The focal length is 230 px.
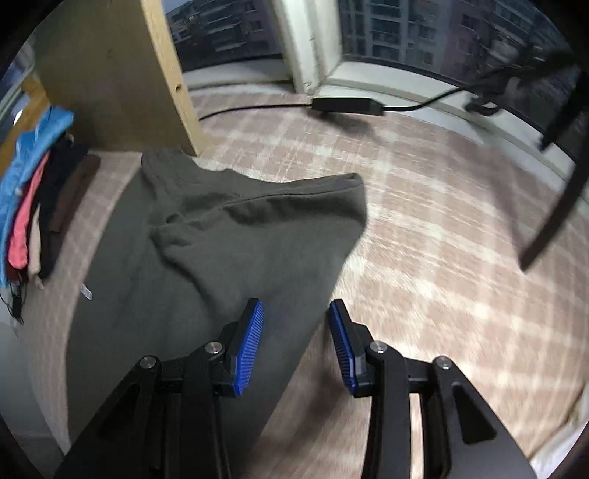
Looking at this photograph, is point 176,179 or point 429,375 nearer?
point 429,375

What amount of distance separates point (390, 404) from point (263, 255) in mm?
108

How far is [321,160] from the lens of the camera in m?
0.172

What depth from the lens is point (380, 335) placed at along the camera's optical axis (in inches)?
4.55

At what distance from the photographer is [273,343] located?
0.375 feet

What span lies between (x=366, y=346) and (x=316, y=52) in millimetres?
251

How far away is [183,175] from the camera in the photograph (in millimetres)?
172

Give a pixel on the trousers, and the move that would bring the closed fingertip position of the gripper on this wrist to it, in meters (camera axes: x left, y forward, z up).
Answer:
[228,251], offset (0.044, 0.010, 0.034)

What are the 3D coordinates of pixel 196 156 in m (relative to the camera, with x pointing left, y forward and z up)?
(0.098, 0.196, 0.088)

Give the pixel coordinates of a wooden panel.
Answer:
[110,74]

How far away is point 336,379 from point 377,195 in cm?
12.3

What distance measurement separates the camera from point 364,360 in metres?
0.073

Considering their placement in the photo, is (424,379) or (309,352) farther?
(309,352)

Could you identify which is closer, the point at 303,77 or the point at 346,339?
the point at 346,339

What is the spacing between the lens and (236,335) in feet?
0.289

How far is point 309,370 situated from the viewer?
0.364 feet

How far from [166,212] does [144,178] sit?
0.068 meters

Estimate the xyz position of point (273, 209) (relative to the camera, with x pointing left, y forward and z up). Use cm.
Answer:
(1.4, 14.0, 2.3)

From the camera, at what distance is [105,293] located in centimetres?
13.5
